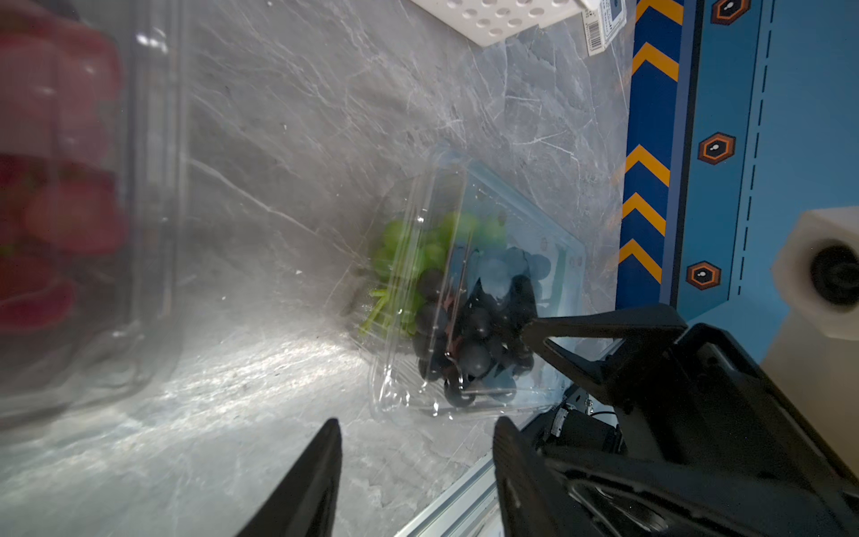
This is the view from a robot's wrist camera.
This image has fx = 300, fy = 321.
The gripper must shift which way to line up with the white perforated plastic basket at x=487, y=21, left or right? Right, as far as I can tell.
Forward distance along the approach axis, fingertips to the container at x=431, y=300? The container at x=431, y=300: 7.9 cm.
What is the vertical displacement of the white perforated plastic basket at x=487, y=21 from the gripper axis in the gripper's frame? 13.4 cm up in the tool frame.
What distance is the white perforated plastic basket at x=487, y=21 from the camera at? Close to 20.6 cm.
